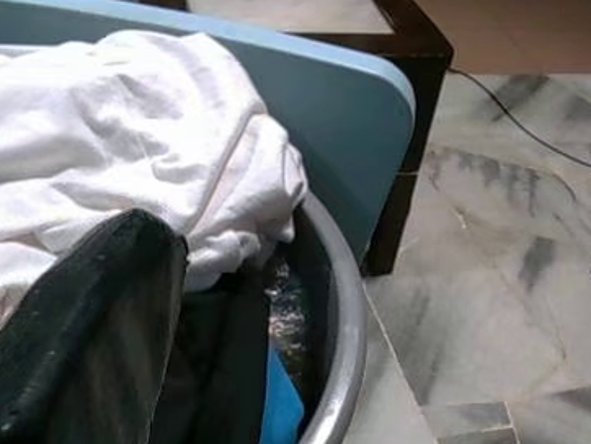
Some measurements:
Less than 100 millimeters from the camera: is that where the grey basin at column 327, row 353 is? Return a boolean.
false
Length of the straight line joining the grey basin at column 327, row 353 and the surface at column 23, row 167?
That's roughly 181 millimeters.
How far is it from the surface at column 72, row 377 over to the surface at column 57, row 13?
About 421 millimeters, straight-line.
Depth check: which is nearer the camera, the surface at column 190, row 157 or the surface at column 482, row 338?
The surface at column 190, row 157, by the look of it.
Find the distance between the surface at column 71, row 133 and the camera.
Depth: 347 millimeters.
